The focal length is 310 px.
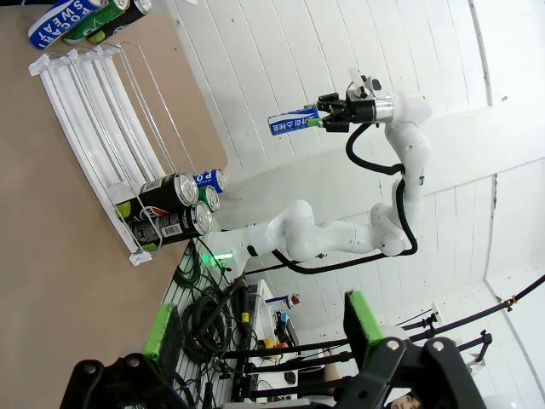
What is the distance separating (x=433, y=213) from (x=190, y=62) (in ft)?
6.802

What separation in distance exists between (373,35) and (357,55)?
180 mm

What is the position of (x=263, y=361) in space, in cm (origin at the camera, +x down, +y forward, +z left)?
(61.1, 111.1, 2.7)

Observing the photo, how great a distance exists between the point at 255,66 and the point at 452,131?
1393 millimetres

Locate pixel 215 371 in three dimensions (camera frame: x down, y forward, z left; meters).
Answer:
(0.521, 0.871, 0.173)

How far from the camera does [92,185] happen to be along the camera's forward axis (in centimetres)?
43.3

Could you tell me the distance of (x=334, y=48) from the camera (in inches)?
68.10

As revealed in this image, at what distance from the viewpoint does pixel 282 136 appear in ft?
6.566

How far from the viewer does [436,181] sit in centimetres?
196.2

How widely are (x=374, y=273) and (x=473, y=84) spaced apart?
1681mm

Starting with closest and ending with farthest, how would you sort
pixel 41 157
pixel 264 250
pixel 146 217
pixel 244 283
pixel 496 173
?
pixel 41 157 → pixel 146 217 → pixel 264 250 → pixel 244 283 → pixel 496 173

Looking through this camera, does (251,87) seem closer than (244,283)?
No

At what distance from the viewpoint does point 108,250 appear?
442mm

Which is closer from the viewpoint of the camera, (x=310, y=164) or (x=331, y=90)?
(x=331, y=90)

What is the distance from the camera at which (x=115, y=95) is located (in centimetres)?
53.2

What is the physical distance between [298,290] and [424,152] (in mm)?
2091

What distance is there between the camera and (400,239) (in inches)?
35.82

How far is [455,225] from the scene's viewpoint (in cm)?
219.1

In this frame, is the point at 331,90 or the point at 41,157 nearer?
the point at 41,157

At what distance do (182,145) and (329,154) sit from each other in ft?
4.472

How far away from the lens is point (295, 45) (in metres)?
1.741

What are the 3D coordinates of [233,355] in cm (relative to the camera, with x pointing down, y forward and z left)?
(44.0, 83.4, 10.8)

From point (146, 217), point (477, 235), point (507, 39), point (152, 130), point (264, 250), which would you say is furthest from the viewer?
point (477, 235)
